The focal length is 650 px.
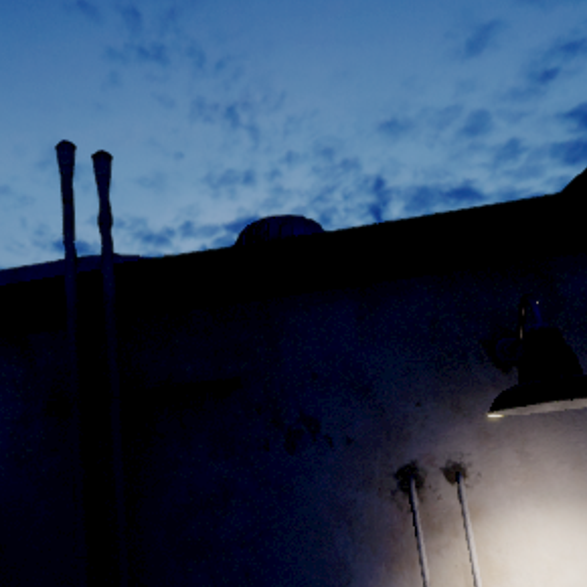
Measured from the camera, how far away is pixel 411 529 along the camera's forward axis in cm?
281

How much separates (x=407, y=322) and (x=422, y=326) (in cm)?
6

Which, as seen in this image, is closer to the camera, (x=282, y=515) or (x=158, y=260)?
(x=282, y=515)

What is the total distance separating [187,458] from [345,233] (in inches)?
50.8

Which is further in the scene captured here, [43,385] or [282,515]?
[43,385]

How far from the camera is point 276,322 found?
3.12m

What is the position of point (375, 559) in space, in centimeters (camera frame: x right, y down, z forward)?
(34, 116, 278)

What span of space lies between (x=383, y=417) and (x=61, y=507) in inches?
62.5

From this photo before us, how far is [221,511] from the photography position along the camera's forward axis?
289 cm

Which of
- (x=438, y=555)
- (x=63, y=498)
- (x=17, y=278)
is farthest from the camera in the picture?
(x=17, y=278)

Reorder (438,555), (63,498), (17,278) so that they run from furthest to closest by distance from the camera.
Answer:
(17,278), (63,498), (438,555)

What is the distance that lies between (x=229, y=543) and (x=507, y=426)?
1.32 meters

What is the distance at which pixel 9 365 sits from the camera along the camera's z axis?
3184 millimetres

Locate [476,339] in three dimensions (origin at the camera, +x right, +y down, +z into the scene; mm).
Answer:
(796, 217, 3013)

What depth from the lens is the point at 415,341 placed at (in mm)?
3035

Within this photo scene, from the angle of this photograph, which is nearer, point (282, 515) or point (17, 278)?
point (282, 515)

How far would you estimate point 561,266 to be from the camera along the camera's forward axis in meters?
3.07

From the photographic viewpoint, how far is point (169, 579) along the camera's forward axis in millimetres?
2825

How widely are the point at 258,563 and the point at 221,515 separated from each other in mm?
266

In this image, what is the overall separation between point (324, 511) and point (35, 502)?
1.40m

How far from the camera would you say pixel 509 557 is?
2.75 m

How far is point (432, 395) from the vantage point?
2.96m

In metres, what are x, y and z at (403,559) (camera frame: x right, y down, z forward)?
(0.46, 1.15, 2.78)
